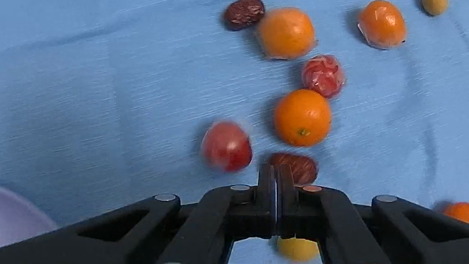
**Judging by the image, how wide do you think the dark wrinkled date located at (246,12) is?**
Probably around 2 centimetres.

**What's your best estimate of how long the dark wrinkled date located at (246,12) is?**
Maybe 3 centimetres.

